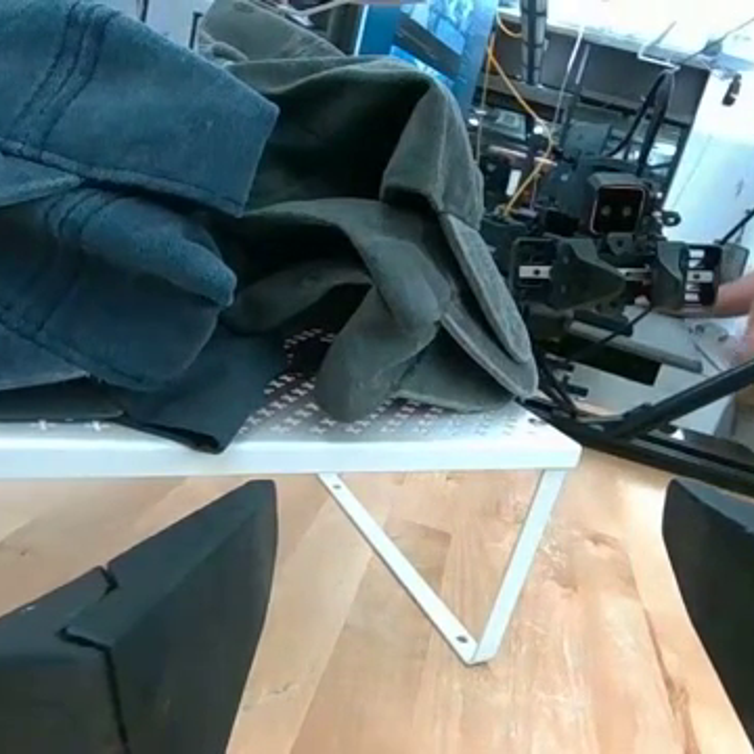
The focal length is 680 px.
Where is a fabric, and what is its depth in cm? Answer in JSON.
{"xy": [365, 206], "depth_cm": 24.4}
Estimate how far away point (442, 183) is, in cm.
24.7
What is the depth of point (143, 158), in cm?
19.1
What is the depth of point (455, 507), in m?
0.503
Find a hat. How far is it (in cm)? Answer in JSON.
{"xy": [68, 285], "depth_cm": 19.6}
